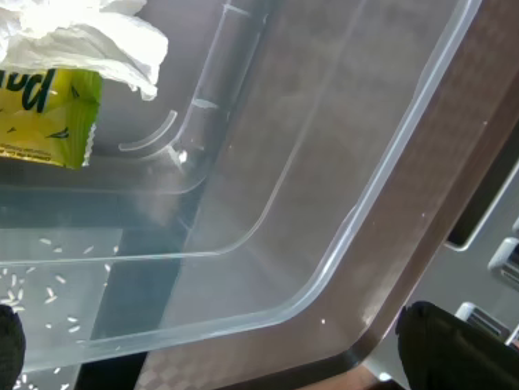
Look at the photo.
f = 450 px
* **offset from gripper axis to the snack wrapper:** left 6.2 centimeters, up 2.1 centimeters
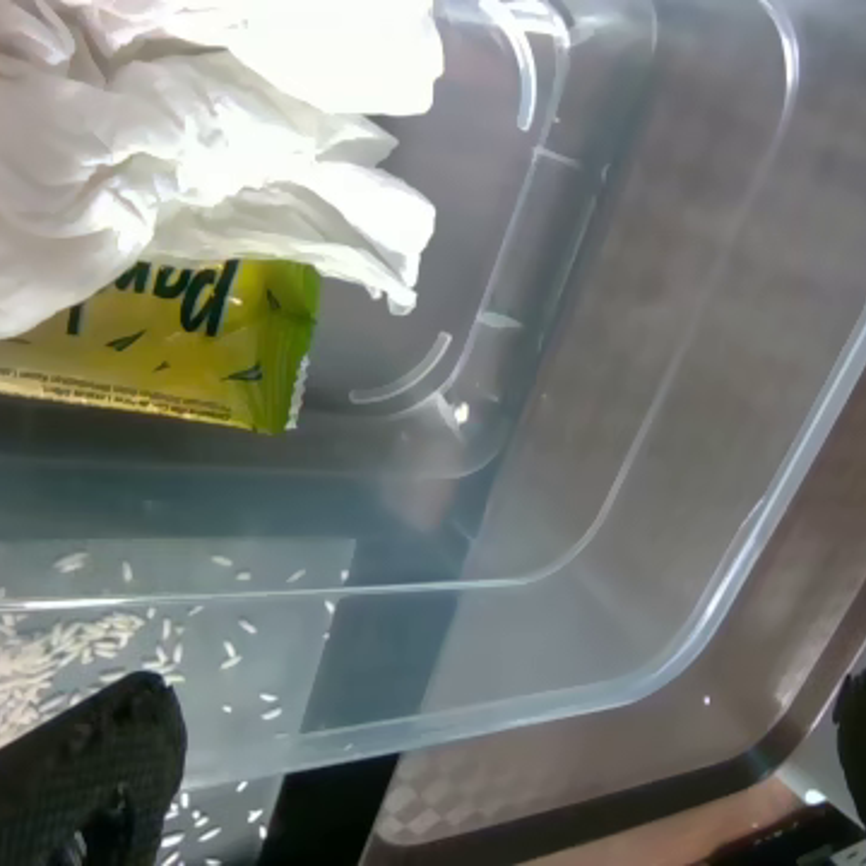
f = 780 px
* **offset from gripper axis to the snack wrapper:** left 6.2 centimeters, up 2.1 centimeters
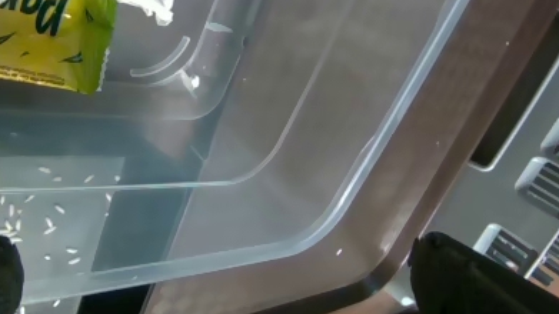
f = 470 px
* **offset from gripper axis to the snack wrapper:** left 5.7 centimeters, up 2.1 centimeters
